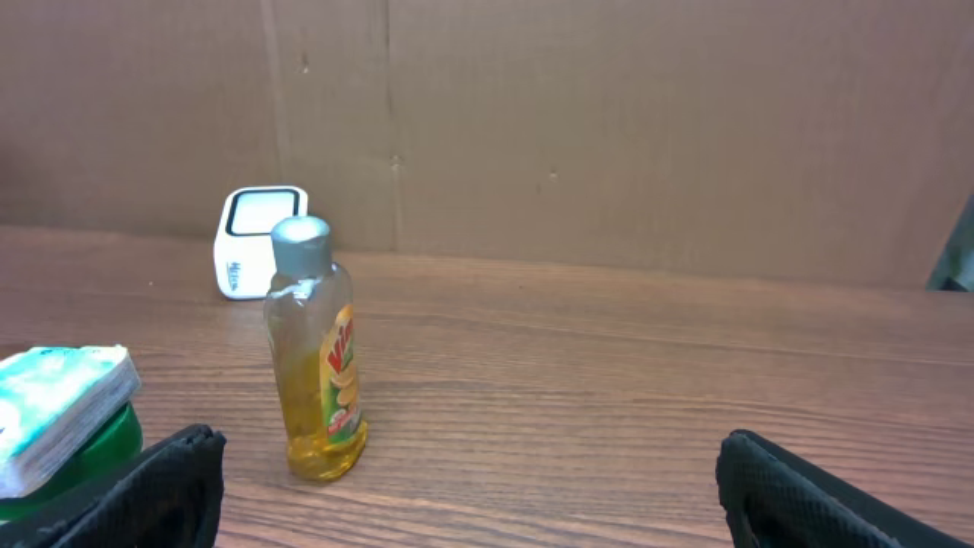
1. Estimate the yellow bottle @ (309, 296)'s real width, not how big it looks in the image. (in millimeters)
To grasp the yellow bottle @ (309, 296), the gripper must open about 47 mm.
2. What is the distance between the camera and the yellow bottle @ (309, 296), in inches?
Seen from the camera, the yellow bottle @ (309, 296) lies at a depth of 10.7 in.
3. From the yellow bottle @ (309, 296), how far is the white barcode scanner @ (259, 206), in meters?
distance from the yellow bottle @ (309, 296) to the white barcode scanner @ (259, 206) is roughly 0.328 m
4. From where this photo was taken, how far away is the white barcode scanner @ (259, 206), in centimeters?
The white barcode scanner @ (259, 206) is at a depth of 54.7 cm.
